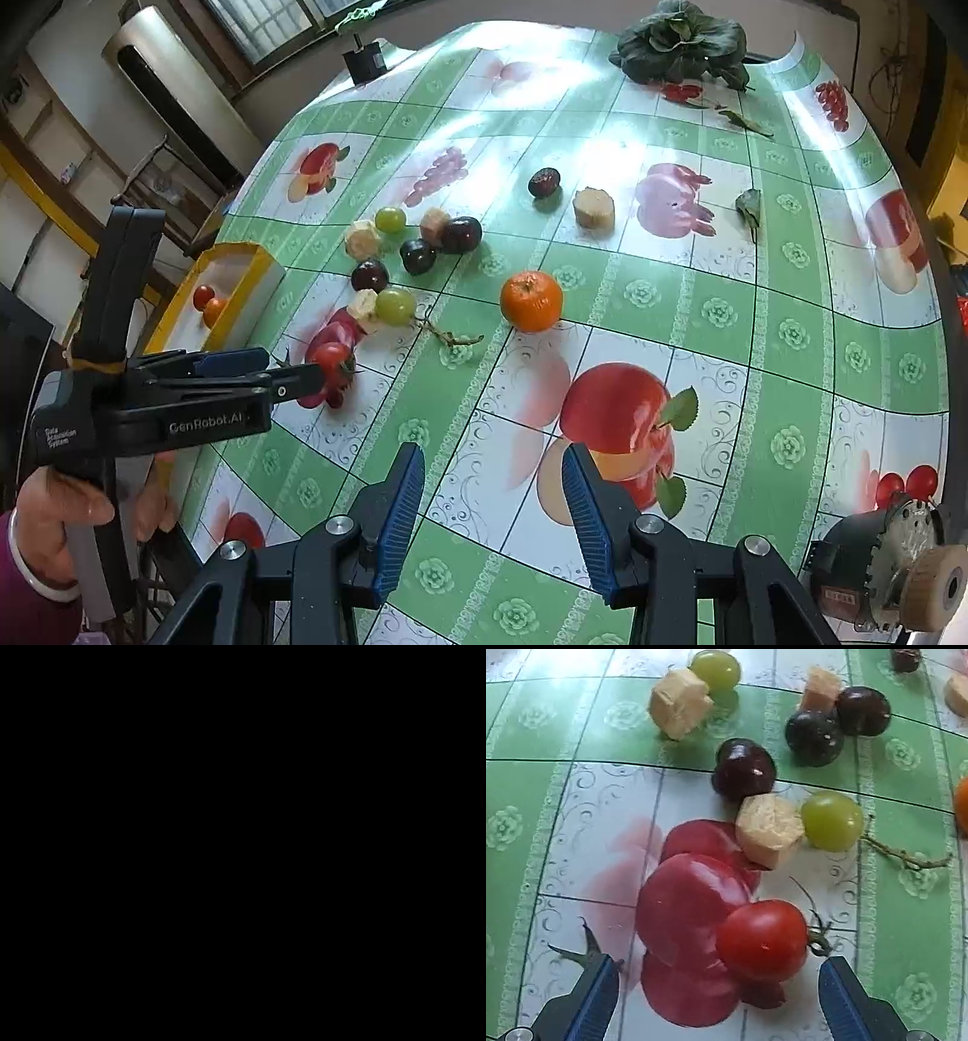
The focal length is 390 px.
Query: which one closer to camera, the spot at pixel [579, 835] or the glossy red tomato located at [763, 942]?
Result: glossy red tomato located at [763, 942]
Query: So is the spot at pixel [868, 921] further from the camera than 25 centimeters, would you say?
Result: no
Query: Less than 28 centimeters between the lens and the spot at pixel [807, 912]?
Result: yes
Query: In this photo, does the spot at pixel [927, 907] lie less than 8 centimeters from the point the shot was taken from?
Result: no
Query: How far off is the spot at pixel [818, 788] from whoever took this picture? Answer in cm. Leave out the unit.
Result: 18.4
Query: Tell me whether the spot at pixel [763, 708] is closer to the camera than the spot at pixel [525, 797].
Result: no
